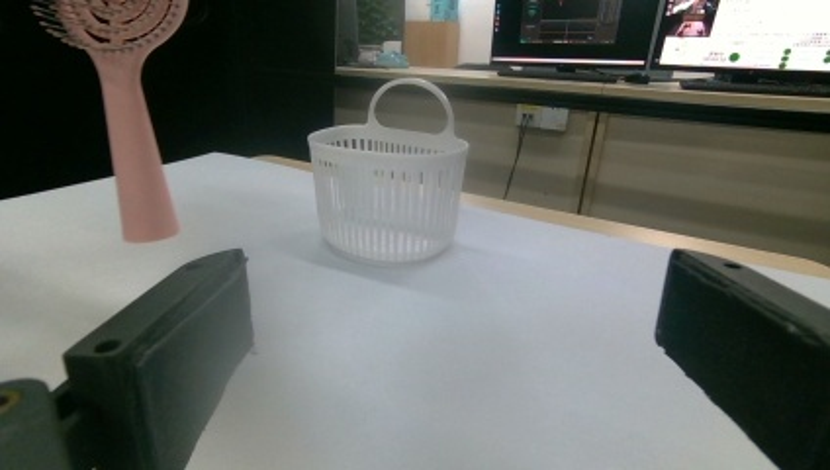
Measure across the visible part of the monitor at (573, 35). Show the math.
Real size ~ 58.7 cm
Edges: (494, 35), (652, 35)
Size in the image = 652 - 494 = 158 px
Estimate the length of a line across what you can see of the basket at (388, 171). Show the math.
Real size ~ 12.5 cm
Edges: (315, 182), (465, 162)
Size in the image = sqrt((465 - 315)**2 + (182 - 162)**2) = 151 px
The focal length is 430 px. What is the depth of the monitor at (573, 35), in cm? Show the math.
Depth = focal length * real size / size in the image = 430 * 58.7 / 158 = 159.8 cm
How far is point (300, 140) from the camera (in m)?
1.470
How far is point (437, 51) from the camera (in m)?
2.357
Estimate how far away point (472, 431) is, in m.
0.203
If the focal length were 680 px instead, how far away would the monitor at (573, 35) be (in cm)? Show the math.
Depth = focal length * real size / size in the image = 680 * 58.7 / 158 = 252.6 cm
